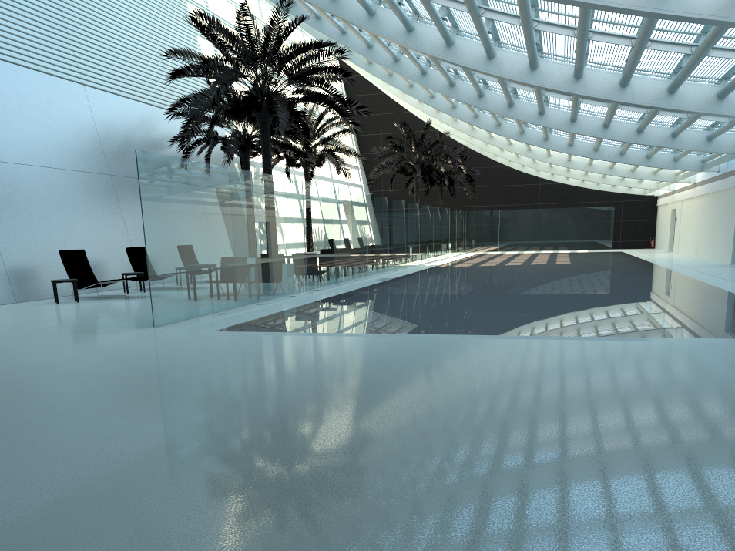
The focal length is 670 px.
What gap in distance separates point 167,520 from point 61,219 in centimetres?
1660

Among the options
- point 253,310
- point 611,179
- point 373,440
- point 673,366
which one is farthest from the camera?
point 611,179

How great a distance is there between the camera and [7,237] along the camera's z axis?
16.1 metres

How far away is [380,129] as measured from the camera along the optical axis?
47973mm

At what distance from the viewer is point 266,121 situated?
1767 cm

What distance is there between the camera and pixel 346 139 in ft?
150

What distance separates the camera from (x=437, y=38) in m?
15.9

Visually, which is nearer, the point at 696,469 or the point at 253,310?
the point at 696,469

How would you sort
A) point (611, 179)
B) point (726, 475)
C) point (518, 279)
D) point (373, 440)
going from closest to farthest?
point (726, 475) → point (373, 440) → point (518, 279) → point (611, 179)

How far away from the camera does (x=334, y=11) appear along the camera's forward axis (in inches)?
649

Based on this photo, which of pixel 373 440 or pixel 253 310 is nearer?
pixel 373 440

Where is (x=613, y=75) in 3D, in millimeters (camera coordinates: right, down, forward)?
(5144, -4084, 14949)

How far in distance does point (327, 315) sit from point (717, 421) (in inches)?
319

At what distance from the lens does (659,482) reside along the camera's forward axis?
348 centimetres

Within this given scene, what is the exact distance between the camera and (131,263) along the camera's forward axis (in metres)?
18.8

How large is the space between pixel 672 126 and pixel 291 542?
69.5 ft

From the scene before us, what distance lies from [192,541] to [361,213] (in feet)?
63.1

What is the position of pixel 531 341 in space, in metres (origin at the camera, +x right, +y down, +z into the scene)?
(2.06, 0.81, 8.37)

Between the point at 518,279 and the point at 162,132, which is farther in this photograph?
the point at 162,132

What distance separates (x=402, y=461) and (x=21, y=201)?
51.7 ft

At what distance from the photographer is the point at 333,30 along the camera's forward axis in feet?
74.8

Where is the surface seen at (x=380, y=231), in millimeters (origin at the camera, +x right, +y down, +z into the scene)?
(476, -1483, 24200)

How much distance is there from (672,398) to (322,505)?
335 centimetres
